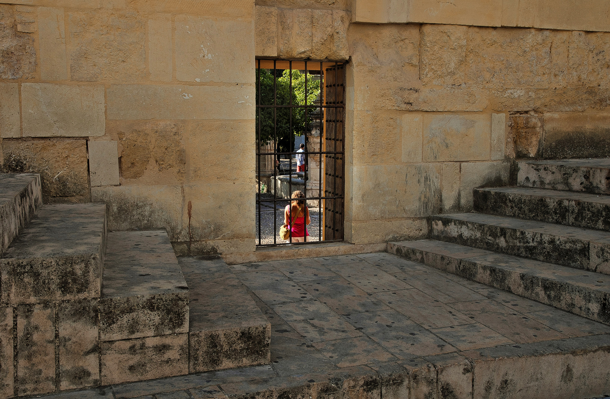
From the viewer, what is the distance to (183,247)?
4.55 meters

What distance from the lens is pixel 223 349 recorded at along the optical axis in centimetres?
271

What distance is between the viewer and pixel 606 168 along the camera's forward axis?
15.4 feet

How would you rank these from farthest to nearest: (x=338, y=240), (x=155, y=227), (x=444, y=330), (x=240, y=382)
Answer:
(x=338, y=240)
(x=155, y=227)
(x=444, y=330)
(x=240, y=382)

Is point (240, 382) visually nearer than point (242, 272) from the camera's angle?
Yes

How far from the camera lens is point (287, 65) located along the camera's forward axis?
5.38m

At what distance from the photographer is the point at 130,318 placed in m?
2.55

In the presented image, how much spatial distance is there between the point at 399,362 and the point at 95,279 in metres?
1.59

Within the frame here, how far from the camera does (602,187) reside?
185 inches

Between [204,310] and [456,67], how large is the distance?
3576mm

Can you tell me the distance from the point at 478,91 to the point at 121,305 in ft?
13.6

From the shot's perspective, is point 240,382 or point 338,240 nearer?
point 240,382

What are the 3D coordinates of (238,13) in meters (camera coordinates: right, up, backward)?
(-0.56, 1.57, -4.48)

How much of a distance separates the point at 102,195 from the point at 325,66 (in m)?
2.57

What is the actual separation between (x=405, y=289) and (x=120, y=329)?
7.37 feet

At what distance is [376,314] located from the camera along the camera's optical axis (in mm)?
3529

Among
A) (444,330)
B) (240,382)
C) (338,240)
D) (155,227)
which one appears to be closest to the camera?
(240,382)

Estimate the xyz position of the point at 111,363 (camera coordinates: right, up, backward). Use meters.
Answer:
(-0.93, -0.79, -2.54)

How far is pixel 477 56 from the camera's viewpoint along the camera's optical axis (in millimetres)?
5297

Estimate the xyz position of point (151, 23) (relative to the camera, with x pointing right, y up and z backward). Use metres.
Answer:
(-1.24, 1.42, -4.28)

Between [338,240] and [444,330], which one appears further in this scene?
[338,240]

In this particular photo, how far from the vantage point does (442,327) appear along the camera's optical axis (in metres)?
3.29

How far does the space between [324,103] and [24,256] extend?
406cm
